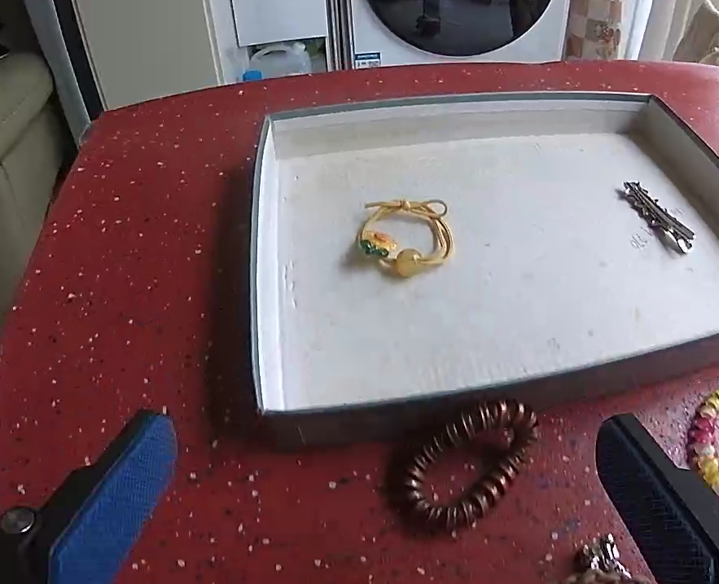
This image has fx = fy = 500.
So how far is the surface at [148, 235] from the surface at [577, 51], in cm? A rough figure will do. About 137 cm
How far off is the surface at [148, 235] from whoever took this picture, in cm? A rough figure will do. About 30 cm
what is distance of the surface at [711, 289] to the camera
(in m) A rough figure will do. About 0.23 m
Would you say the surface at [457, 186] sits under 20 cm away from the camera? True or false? False
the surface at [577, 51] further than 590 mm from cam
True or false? True
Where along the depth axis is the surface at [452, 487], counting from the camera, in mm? About 186 mm
